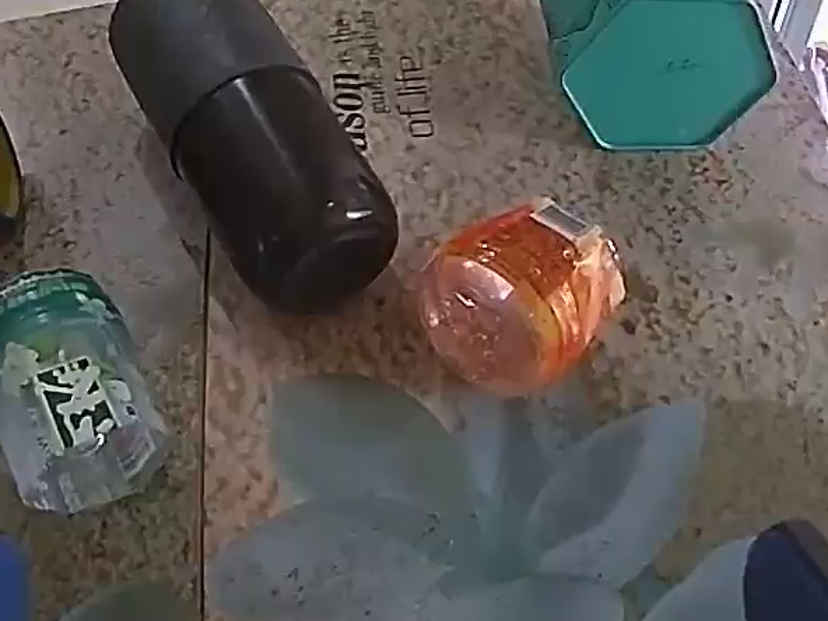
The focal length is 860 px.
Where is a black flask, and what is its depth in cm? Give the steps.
Position in the image: (231, 98)
Opposite edges: (178, 174), (319, 89)
Apparent size = sqrt((319 - 178)**2 + (174 - 89)**2) = 165 px
True size ~ 6.9 cm
Distance from the camera = focal length * true size / apparent size = 860 * 6.9 / 165 = 36.0 cm
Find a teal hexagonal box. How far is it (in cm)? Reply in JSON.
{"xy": [659, 48], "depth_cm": 35.9}
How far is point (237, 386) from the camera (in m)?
0.349
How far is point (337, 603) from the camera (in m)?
0.298
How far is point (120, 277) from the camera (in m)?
0.384
